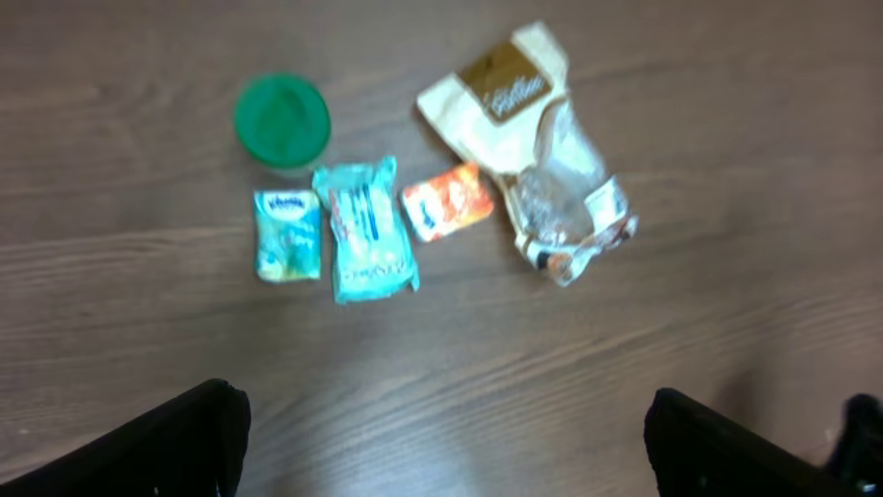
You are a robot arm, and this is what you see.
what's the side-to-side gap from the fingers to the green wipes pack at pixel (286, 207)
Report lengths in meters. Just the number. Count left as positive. +0.129
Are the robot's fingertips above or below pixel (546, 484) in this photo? Above
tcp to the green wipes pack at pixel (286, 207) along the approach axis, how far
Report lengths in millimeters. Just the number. 275
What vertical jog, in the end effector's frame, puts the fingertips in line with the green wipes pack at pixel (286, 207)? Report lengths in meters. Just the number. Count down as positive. +0.059
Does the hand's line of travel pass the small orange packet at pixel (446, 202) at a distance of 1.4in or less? No
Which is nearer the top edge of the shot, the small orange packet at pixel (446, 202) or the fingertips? The small orange packet at pixel (446, 202)
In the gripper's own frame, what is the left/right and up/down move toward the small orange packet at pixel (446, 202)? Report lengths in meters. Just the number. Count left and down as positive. [-0.003, +0.066]
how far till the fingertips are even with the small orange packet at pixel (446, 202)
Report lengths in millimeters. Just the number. 306
